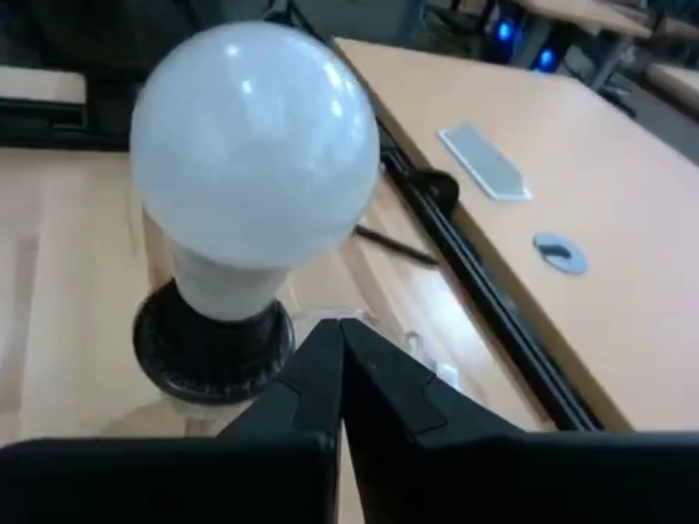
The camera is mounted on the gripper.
### What distance separates the spot at pixel 88,124 from the camera? Measure in m.
approximately 0.50 m

### camera to the spot at pixel 453,127 distance pls
Measure in m.
approximately 0.82 m

### How far back from the lens is the spot at pixel 104,405? Measure in m.
approximately 0.32 m

### Kindly provide the distance between the spot at pixel 104,405 and the spot at pixel 507,208. Measure in m.
approximately 0.56 m

### Which is the more faraway one, the spot at pixel 507,208 or the spot at pixel 105,396?
the spot at pixel 507,208

